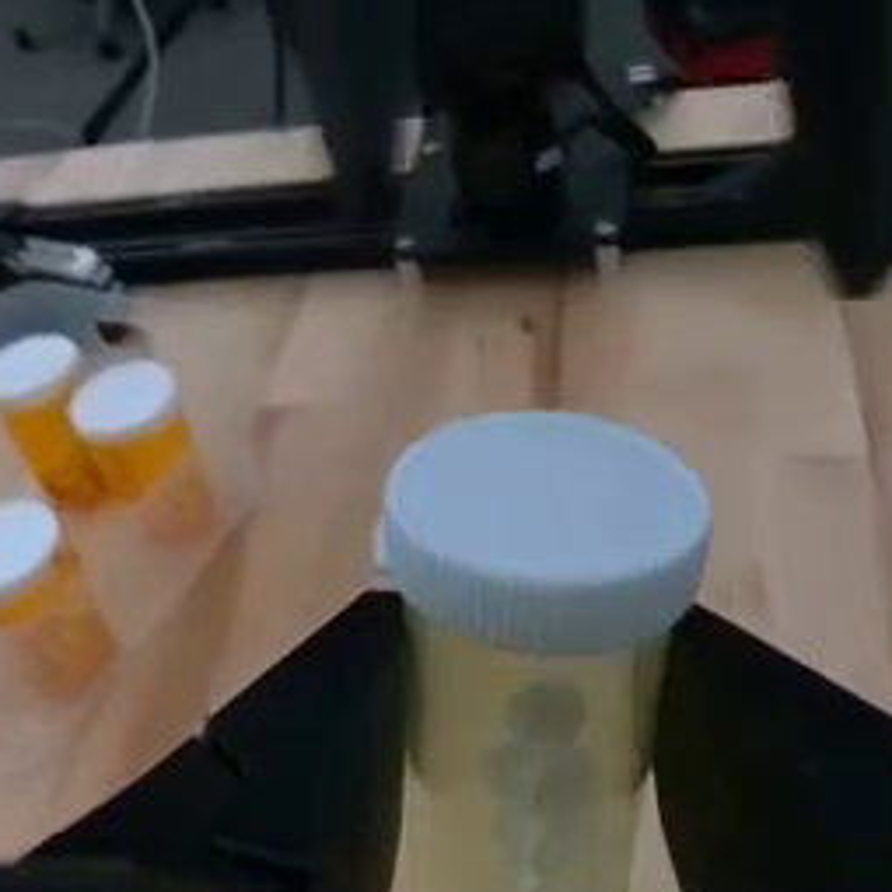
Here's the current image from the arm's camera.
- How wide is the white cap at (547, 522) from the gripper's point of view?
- Approx. 2.6 cm.
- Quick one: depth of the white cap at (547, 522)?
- Approx. 8.8 cm.
